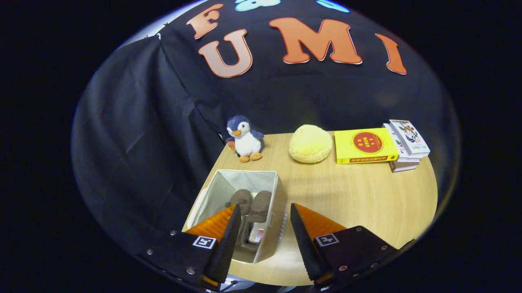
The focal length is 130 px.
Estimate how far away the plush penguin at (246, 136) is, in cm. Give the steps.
Physical span ≈ 12.1 cm
Edges: (234, 146), (256, 130)
Span in the image = sqrt((256 - 234)^2 + (146 - 130)^2) = 27 px
Distance = focal length * physical span / span in the image = 130 * 12.1 / 27 = 58.3 cm
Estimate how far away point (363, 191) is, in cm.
34.5
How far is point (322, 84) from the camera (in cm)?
48.6
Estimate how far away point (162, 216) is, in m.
0.54
